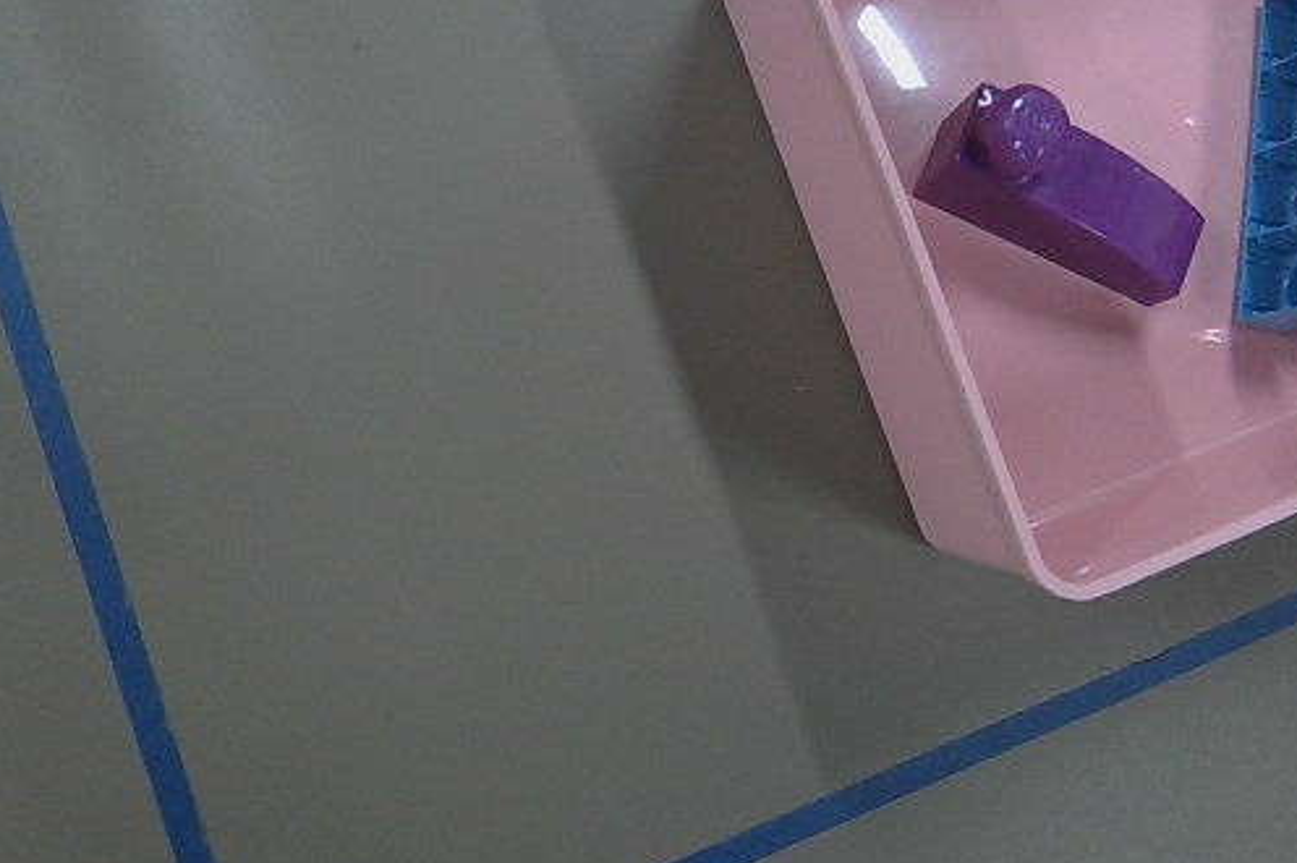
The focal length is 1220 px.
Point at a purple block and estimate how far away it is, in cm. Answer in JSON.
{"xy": [1015, 168], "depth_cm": 38.3}
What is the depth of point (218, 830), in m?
0.36
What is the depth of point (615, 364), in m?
0.40
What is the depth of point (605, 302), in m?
0.40
